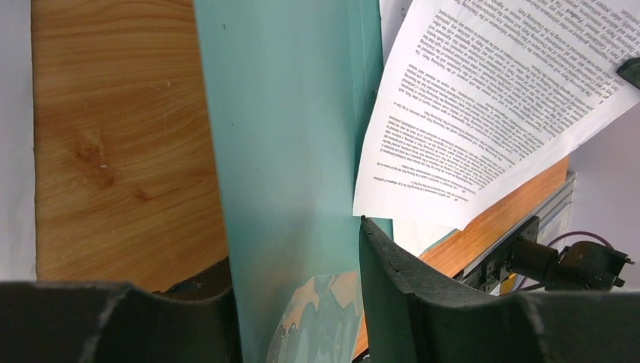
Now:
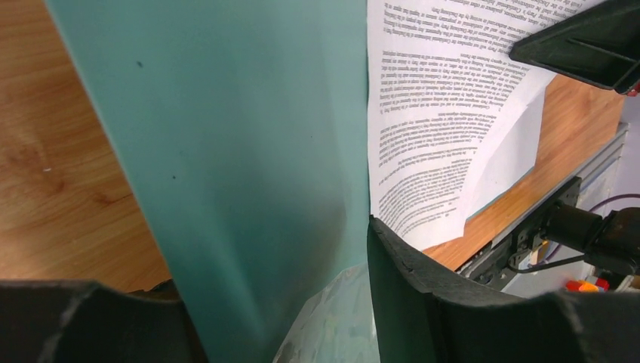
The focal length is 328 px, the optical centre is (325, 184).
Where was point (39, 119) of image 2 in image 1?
[105, 124]
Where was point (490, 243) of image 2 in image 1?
[461, 271]
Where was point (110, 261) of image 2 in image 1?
[138, 252]
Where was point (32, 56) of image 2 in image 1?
[111, 75]
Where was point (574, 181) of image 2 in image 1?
[533, 220]
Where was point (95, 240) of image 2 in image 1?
[129, 231]
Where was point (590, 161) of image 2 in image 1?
[546, 203]
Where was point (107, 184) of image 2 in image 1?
[147, 183]
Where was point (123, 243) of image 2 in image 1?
[151, 237]
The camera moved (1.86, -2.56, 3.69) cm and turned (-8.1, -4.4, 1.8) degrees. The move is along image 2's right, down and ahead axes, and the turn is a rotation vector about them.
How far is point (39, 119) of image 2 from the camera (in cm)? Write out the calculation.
Same point in image 1: (105, 124)
Lens distortion: small
Corrected for the turn = (105, 124) rotated by (8.1, 4.4, -1.8) degrees = (131, 85)
Parallax in x = 131 − 39 = 92 px
Pixels from centre = 131 − 325 = -194 px
Depth = (focal length × move right − pixels from centre × move ahead) / parallax = (328 × 1.86 − (-194) × 3.69) / 92 = (610.08 − (-715.86)) / 92 = 1325.94 / 92 = 14.4 cm
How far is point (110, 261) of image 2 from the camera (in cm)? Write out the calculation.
Same point in image 1: (138, 252)
Lens distortion: small
Corrected for the turn = (138, 252) rotated by (8.1, 4.4, -1.8) degrees = (175, 208)
Parallax in x = 175 − 110 = 65 px
Pixels from centre = 175 − 325 = -150 px
Depth = (focal length × move right − pixels from centre × move ahead) / parallax = (328 × 1.86 − (-150) × 3.69) / 65 = (610.08 − (-553.5)) / 65 = 1163.58 / 65 = 17.9 cm
